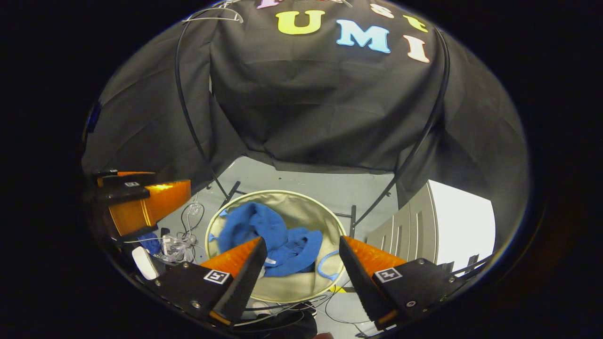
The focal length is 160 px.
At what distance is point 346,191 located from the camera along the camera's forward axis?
1.11 metres

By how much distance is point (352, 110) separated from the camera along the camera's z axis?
856 millimetres

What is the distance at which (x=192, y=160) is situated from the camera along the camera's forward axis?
896 millimetres

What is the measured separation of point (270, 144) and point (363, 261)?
111.6 cm

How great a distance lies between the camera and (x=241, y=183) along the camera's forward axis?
1.11m

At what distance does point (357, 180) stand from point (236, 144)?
3.391ft

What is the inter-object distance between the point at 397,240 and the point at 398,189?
0.86m

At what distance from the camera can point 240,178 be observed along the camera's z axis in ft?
3.75

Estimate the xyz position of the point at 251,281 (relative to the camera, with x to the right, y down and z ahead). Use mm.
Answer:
(-40, 97, 84)

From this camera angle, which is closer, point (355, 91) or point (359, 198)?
point (355, 91)

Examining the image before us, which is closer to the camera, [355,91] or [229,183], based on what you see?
[355,91]

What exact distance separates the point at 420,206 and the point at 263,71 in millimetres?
1091

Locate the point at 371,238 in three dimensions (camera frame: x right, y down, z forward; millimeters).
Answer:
(374, 403, 690)

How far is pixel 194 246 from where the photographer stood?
71.3cm

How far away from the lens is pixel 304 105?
2.857 feet

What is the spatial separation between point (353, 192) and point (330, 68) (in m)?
0.99

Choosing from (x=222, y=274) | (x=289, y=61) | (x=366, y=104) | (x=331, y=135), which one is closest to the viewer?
(x=222, y=274)

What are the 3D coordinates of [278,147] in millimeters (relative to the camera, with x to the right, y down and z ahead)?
(-186, -225, 1131)

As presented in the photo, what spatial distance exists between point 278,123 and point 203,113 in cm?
55.9

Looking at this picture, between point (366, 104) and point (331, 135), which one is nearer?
point (366, 104)

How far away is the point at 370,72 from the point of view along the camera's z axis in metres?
0.64

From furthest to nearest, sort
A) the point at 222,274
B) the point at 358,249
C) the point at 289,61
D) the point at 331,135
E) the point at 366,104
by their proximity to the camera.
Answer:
the point at 331,135 > the point at 366,104 > the point at 289,61 > the point at 358,249 > the point at 222,274

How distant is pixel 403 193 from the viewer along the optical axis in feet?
3.57
